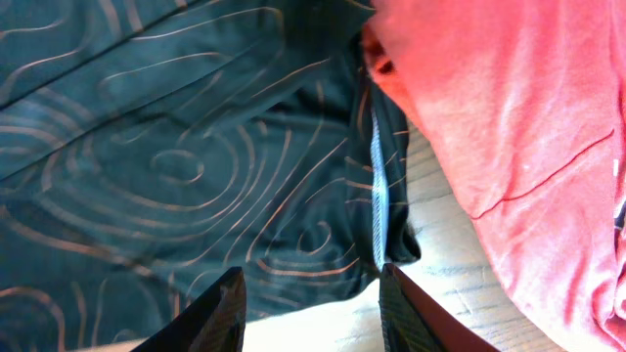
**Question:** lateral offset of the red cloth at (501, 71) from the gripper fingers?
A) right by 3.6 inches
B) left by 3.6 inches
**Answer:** A)

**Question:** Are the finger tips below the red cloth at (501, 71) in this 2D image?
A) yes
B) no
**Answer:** A)

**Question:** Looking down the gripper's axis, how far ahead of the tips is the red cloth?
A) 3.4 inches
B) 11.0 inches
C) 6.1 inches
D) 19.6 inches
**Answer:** A)

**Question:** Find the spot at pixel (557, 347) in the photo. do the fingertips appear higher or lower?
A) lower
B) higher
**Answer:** B)

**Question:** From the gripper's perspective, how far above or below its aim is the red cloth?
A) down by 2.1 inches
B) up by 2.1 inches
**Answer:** B)

